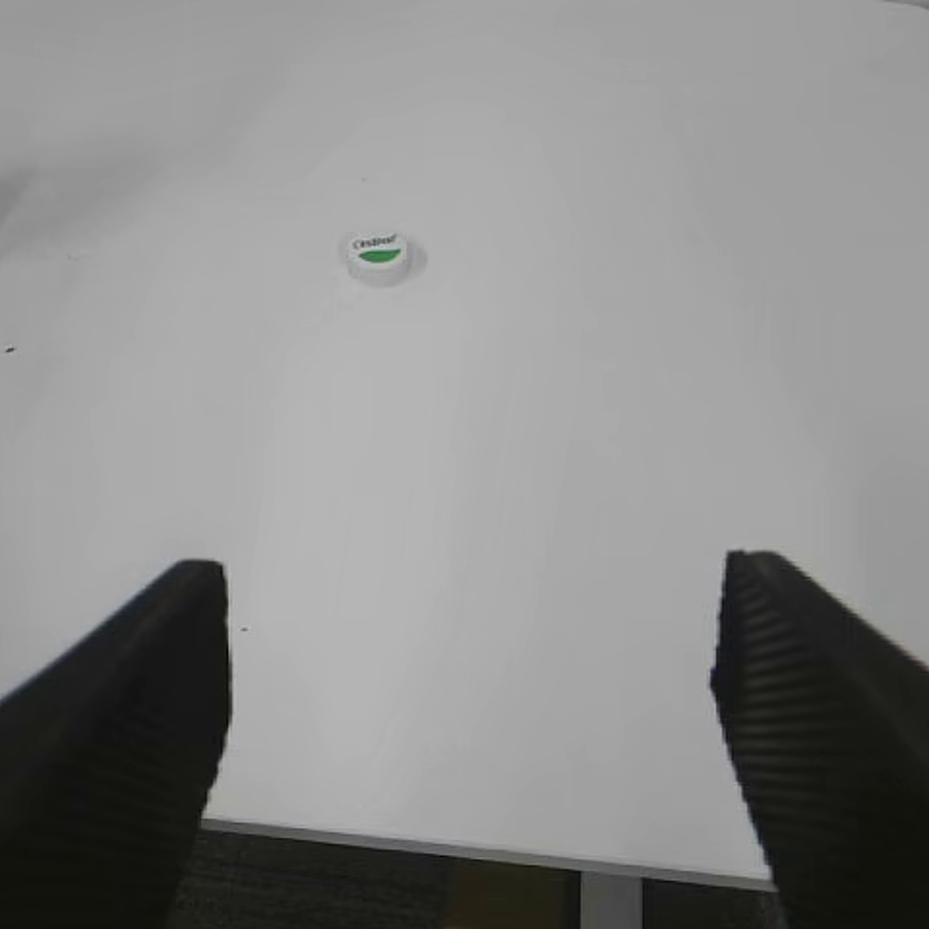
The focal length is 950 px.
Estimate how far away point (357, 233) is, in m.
0.484
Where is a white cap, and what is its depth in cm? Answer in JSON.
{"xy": [380, 256], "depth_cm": 46.2}
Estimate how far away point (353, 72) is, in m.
0.565
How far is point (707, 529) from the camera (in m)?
0.397
